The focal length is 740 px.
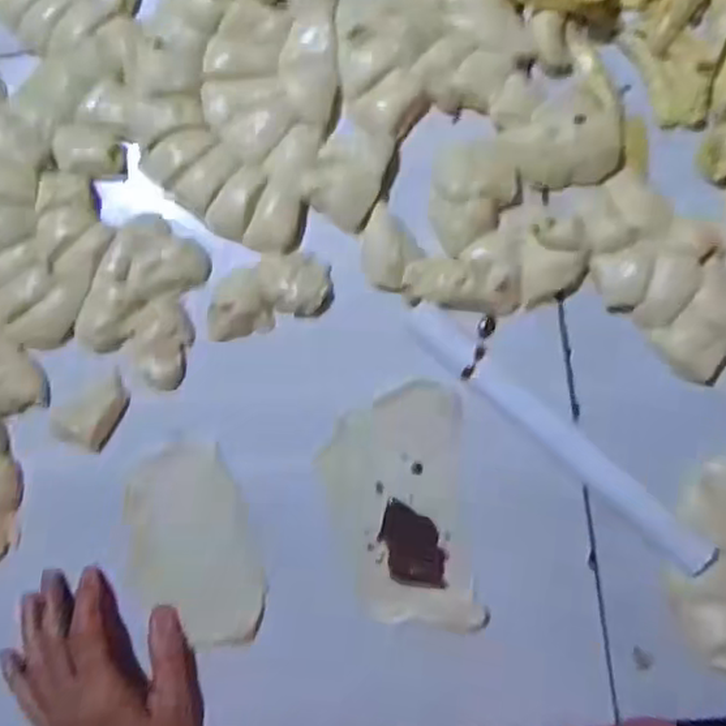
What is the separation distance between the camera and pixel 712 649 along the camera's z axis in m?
0.472

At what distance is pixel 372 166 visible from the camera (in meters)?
0.483

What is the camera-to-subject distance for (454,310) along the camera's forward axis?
0.489 meters

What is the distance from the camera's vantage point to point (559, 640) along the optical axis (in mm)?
488

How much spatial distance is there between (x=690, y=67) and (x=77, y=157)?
0.407m

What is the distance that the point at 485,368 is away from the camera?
487 mm

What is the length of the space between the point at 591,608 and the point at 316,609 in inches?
6.97

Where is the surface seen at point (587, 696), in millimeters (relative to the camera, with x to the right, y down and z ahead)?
(142, 211, 487)

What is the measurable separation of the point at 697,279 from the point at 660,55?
14.6 cm

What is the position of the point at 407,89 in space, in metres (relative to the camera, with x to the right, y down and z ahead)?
(0.029, -0.181, 0.479)

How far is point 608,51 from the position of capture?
1.568 ft

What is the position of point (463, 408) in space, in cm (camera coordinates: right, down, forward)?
(6.5, 2.9, 48.9)

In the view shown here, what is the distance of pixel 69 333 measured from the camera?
49.8 centimetres

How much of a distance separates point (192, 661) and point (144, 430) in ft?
0.513

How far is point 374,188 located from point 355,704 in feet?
1.102

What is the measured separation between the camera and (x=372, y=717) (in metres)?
0.487

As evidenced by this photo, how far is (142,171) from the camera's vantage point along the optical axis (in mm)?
493

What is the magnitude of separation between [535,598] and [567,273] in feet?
0.695
